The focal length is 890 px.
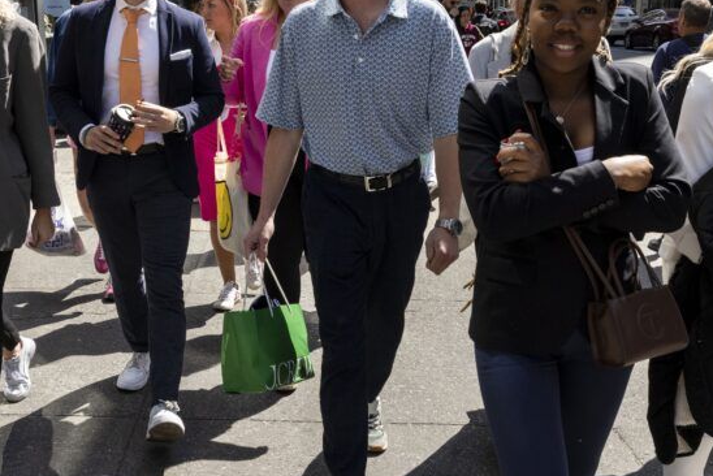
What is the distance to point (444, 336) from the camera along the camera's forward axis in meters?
5.14

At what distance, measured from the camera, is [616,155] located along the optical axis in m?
2.27

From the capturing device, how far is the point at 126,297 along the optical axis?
416 cm

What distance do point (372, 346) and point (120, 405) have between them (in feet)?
4.90

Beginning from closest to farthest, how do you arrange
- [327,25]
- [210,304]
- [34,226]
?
[327,25] < [34,226] < [210,304]

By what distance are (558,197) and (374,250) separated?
3.40ft

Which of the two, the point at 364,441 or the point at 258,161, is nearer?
the point at 364,441

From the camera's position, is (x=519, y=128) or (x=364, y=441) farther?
(x=364, y=441)

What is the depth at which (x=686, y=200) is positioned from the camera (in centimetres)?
225

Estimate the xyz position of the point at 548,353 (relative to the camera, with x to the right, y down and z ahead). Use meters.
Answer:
(0.48, 0.29, 2.23)

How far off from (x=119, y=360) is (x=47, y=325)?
78cm

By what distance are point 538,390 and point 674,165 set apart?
67 centimetres

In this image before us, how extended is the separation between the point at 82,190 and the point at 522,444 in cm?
258

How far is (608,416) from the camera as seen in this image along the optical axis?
92.5 inches

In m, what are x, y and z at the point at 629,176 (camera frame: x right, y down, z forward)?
(0.64, -0.15, 2.12)

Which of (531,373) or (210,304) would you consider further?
(210,304)

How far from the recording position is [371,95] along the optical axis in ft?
9.61

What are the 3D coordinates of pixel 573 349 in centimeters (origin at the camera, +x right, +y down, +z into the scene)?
(54, 28, 225)

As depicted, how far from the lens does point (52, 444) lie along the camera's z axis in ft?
12.4

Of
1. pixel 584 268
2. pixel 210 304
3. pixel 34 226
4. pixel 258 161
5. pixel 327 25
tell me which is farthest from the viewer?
pixel 210 304

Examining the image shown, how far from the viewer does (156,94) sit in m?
3.83

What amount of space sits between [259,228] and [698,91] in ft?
4.93

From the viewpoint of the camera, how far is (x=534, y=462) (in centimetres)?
220
